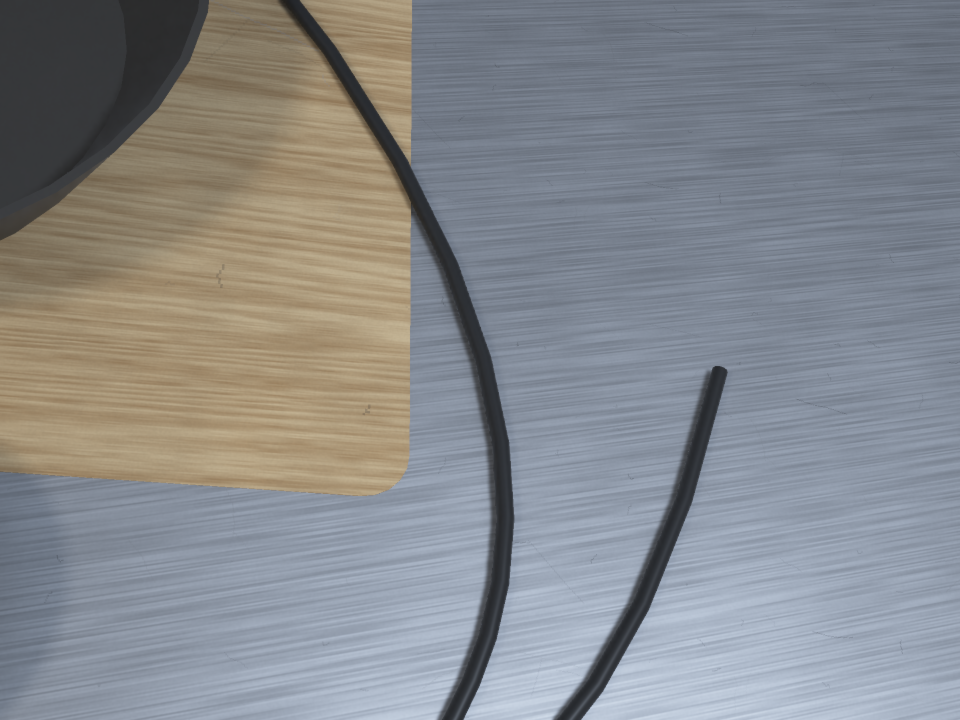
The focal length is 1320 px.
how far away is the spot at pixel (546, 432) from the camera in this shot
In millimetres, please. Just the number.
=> 407
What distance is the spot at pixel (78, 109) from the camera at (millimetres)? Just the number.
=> 427
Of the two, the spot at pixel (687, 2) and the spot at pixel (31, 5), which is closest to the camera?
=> spot at pixel (31, 5)
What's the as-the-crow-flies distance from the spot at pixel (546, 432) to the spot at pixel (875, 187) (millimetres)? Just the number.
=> 174
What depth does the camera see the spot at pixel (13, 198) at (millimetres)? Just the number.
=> 405
